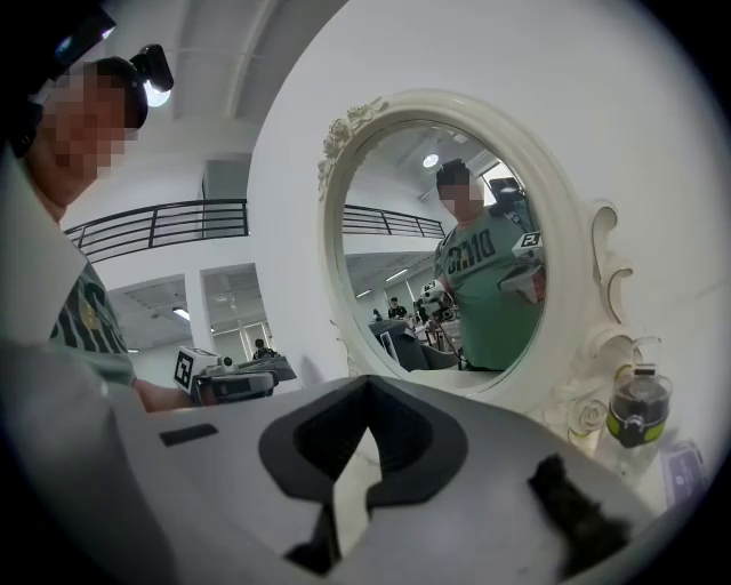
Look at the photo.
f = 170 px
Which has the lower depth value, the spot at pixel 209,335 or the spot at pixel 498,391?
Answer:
The spot at pixel 498,391.
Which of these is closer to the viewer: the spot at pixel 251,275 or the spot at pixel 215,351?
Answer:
The spot at pixel 215,351.
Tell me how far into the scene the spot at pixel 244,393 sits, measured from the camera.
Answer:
Approximately 0.19 m.
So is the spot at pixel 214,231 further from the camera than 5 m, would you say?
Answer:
No.
